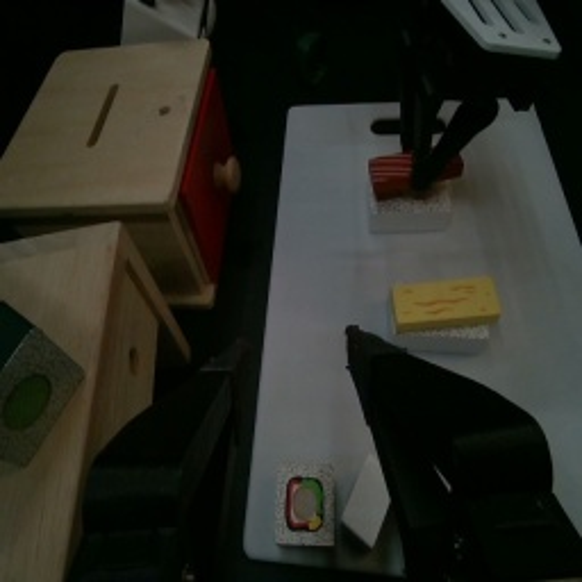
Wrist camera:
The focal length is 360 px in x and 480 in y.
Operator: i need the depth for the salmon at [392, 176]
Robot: Approximately 29.4 centimetres
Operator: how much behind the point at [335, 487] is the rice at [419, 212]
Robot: Approximately 5.9 centimetres
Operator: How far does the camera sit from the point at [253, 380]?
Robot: Approximately 27.7 centimetres
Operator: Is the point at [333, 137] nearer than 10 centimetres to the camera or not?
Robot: No
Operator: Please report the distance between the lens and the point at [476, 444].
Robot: Approximately 7.2 centimetres
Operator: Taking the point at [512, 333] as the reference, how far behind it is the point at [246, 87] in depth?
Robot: Approximately 15.7 centimetres
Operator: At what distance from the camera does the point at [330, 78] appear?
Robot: Approximately 41.2 centimetres
